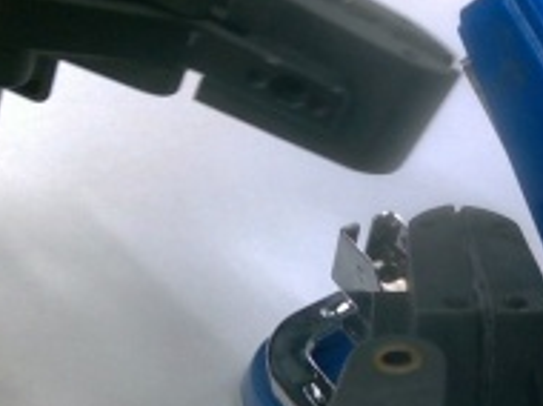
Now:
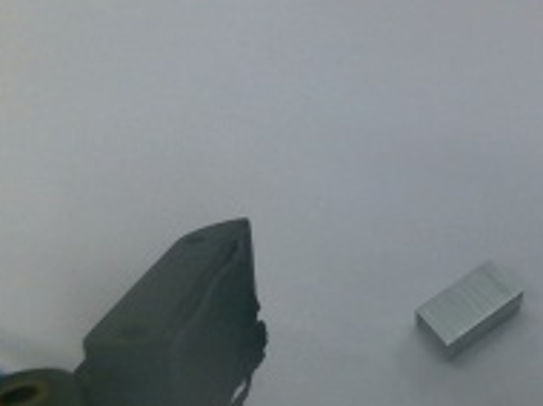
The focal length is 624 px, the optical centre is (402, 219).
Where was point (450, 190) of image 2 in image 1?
out of view
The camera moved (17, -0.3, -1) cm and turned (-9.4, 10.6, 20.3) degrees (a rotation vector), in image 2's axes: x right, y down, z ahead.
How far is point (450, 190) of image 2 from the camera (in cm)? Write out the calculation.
Match in image 1: out of view, so can't triangulate
Depth ~ 18.2 cm
